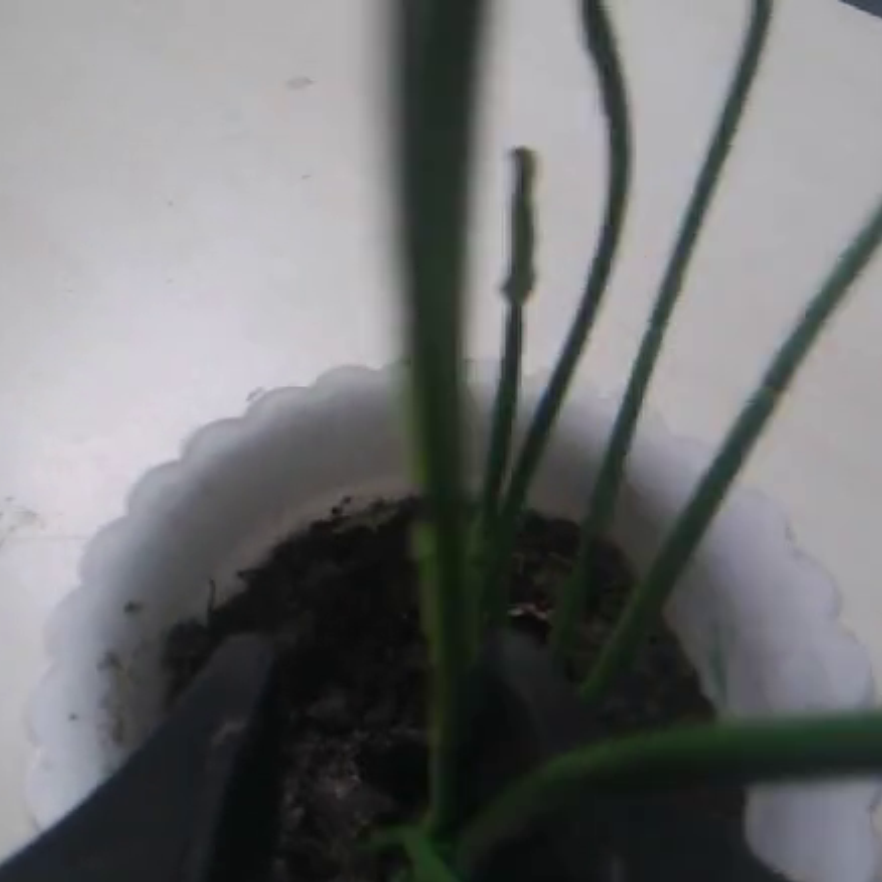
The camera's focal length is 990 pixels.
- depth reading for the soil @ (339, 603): 182 mm.
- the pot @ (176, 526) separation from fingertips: 66 mm.
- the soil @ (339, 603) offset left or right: Left by 7 mm.
